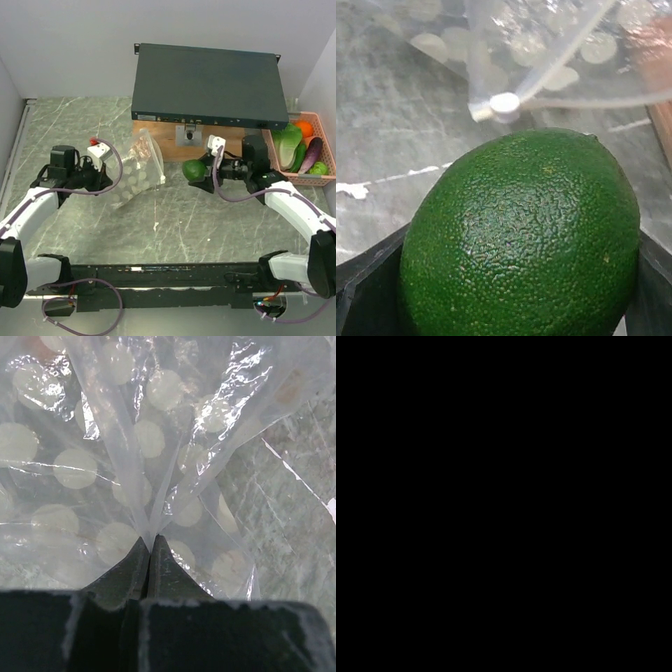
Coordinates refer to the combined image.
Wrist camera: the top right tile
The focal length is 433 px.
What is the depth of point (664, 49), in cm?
37.7
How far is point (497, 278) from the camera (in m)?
0.096
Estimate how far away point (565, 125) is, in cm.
35.6
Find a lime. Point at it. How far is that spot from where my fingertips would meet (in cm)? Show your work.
Where the fingertips would meet: pixel (521, 235), depth: about 14.9 cm
Lime: pixel (522, 262), depth: about 9.7 cm
Ahead = object depth - fingertip depth = 9.7 - 14.9 = -5.2 cm
Right of the fingertips: about 0.2 cm
Down from the fingertips: about 0.0 cm
Distance = sqrt(ahead^2 + right^2 + down^2) = sqrt((-5.2)^2 + 0.2^2 + 0.0^2) = 5.2 cm
